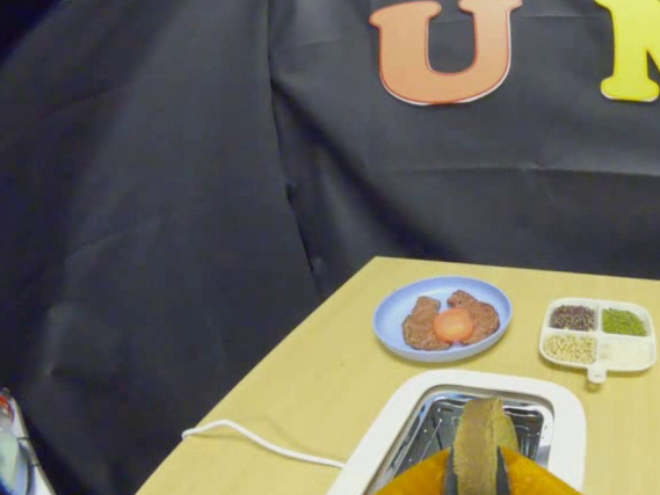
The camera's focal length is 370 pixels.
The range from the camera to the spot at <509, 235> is seven hundred five millimetres.
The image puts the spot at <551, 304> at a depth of four hundred seventy-eight millimetres.
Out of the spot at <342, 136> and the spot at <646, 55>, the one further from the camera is the spot at <342, 136>.
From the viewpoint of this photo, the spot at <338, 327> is six hundred two millimetres away.
